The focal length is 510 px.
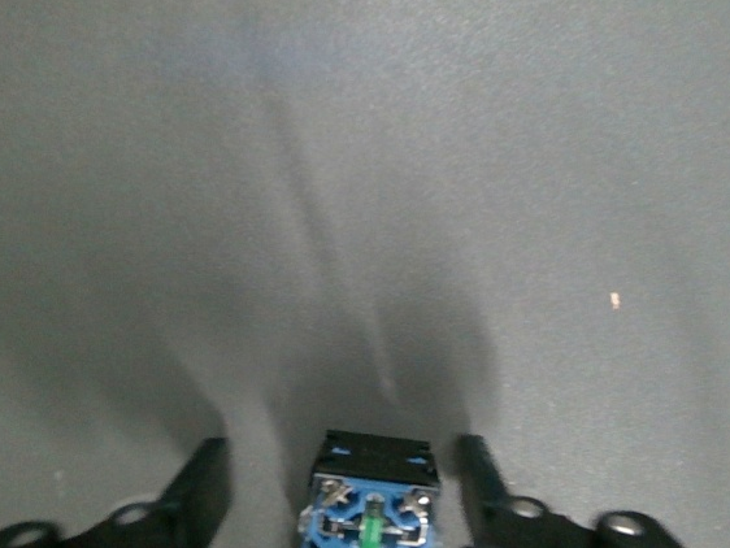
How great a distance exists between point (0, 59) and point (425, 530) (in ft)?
0.572

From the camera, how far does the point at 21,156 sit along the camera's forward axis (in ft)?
0.488

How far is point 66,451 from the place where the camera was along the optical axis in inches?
6.15

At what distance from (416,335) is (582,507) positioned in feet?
0.248

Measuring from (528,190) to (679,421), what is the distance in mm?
85

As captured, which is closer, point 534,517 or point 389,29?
point 534,517

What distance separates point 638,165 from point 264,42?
0.368ft

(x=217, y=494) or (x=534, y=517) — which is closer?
(x=534, y=517)

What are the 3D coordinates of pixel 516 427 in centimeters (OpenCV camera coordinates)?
(4.6, 4.7, 15.0)

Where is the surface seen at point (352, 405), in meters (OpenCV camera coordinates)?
(-0.004, 0.040, 0.152)

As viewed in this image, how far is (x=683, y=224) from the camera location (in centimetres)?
14.3

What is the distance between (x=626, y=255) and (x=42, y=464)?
0.621ft

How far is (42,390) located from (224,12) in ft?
0.409

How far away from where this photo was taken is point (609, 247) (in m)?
0.145

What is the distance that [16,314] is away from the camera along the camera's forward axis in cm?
15.3

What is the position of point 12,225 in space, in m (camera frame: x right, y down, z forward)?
(-0.104, -0.014, 0.151)

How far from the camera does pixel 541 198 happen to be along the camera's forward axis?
0.144 metres

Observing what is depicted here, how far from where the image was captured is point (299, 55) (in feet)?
0.471

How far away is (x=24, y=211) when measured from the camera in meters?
0.150

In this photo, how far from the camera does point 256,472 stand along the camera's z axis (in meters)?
0.155
